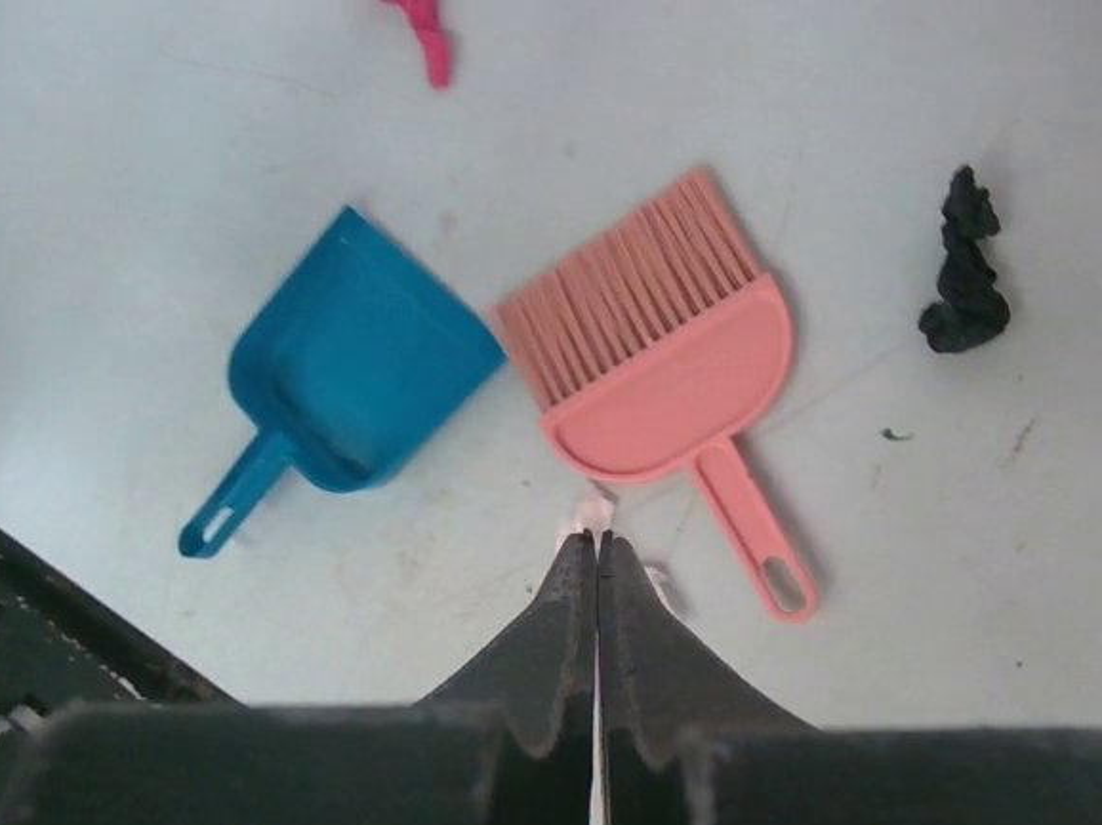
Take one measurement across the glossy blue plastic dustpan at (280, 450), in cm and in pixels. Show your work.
Physical span ≈ 18.3 cm
Endpoints: (190, 555), (430, 277)
Span in the image = √((430 − 190)² + (555 − 277)²) = 367 px
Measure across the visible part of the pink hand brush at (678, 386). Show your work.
Physical span ≈ 19.0 cm
Endpoints: (588, 244), (816, 603)
Span in the image = √((816 − 588)² + (603 − 244)²) = 425 px
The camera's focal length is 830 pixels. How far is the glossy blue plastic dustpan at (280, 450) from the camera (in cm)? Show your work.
Distance from the camera = focal length × physical span / span in the image = 830 × 18.3 / 367 = 41.4 cm
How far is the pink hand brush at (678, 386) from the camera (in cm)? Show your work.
Distance from the camera = focal length × physical span / span in the image = 830 × 19.0 / 425 = 37.1 cm
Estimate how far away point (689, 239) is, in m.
0.37
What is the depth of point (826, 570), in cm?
33.3
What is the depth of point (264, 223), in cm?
45.1
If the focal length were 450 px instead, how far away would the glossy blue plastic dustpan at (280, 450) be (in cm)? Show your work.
Distance from the camera = focal length × physical span / span in the image = 450 × 18.3 / 367 = 22.4 cm
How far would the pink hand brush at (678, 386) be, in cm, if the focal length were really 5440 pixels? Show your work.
Distance from the camera = focal length × physical span / span in the image = 5440 × 19.0 / 425 = 243.2 cm
